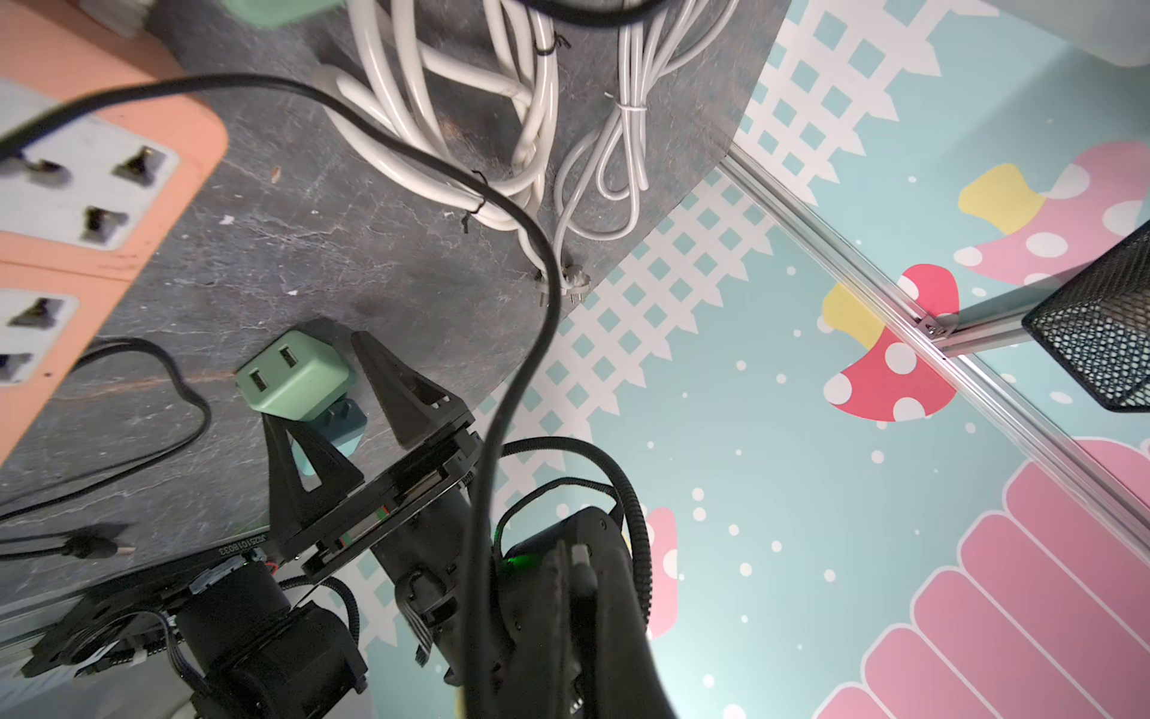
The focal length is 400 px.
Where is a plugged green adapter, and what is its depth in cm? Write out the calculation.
Position in the image: (297, 375)
Edge pixels: (267, 347), (320, 413)
Size in the image = sqrt((320 - 267)^2 + (413 - 347)^2) = 85 px
Actual size ≈ 4.8 cm
Distance from the camera = focal length * actual size / size in the image = 400 * 4.8 / 85 = 22.6 cm
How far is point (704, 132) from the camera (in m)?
0.50
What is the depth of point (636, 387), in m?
0.66
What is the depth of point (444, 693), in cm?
60.0
